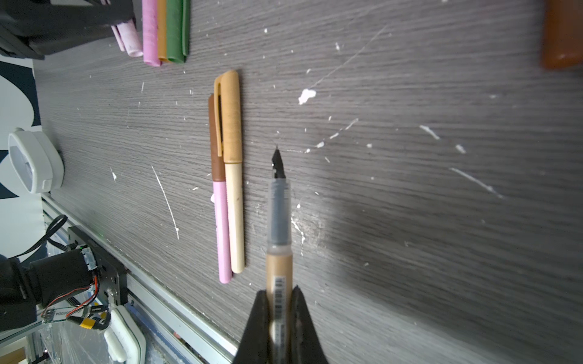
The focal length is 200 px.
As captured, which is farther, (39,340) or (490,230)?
(39,340)

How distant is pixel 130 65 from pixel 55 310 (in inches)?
12.98

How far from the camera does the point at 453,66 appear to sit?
86 mm

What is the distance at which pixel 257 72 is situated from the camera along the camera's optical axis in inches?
5.32

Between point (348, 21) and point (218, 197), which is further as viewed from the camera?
point (218, 197)

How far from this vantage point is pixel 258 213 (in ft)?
0.49

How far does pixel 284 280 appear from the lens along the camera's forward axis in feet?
0.27

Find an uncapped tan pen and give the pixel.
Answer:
(279,220)

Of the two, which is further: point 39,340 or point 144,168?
point 39,340

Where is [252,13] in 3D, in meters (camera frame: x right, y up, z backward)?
(-0.017, 0.103, -0.132)

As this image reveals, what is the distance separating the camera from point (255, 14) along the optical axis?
13.1cm

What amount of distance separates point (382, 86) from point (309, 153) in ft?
0.16

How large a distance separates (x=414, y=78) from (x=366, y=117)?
0.03m

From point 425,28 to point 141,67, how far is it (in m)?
0.24

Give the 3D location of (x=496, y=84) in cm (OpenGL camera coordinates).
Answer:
(8.5, 3.7, -8.0)

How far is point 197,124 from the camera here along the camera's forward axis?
17.2cm

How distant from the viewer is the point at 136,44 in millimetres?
186

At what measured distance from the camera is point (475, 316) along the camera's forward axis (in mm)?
92
